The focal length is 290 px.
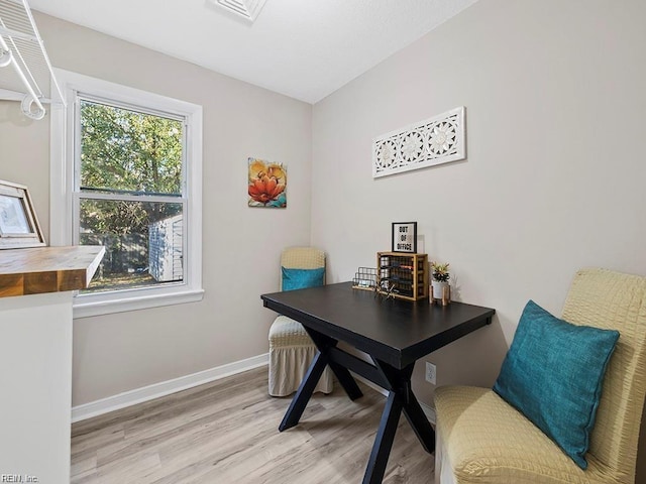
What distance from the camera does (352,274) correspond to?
8.11ft

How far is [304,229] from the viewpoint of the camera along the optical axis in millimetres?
2926

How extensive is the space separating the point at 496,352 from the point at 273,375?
1439mm

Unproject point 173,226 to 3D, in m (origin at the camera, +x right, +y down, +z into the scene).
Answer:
(-1.18, -0.12, 2.31)

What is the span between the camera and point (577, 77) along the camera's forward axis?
131cm

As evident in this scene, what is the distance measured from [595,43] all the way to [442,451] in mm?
1856

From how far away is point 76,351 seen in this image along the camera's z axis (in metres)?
1.87

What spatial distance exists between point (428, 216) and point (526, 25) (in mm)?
1071

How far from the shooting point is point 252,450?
1613 mm

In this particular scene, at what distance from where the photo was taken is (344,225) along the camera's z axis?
101 inches

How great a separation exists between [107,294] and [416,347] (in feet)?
6.75

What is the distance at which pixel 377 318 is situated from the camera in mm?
1441

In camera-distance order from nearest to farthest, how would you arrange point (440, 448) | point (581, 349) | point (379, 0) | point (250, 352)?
point (581, 349) < point (440, 448) < point (379, 0) < point (250, 352)

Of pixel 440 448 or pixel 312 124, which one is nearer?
pixel 440 448

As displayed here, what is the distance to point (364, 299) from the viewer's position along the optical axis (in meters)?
1.80

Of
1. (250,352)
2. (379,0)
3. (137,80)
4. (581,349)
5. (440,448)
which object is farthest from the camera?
(250,352)

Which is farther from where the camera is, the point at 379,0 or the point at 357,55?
the point at 357,55

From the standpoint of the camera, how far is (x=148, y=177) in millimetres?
2195

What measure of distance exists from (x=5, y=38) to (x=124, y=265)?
1358 mm

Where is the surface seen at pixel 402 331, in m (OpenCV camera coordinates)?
(0.34, 0.38, 1.26)

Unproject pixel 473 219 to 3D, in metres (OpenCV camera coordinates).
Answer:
(0.87, -0.13, 1.68)

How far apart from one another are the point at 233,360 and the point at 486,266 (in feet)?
6.80

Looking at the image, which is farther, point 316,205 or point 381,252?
point 316,205
